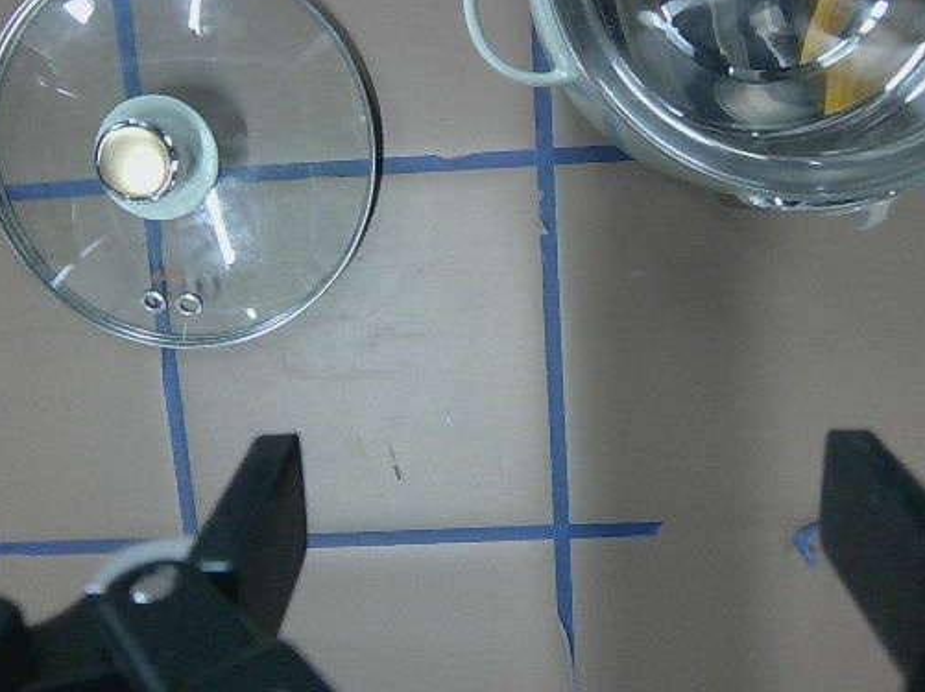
Does the lid at (178,115) lie closer than 27 cm to the tips of the claw? Answer in JSON.
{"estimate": false}
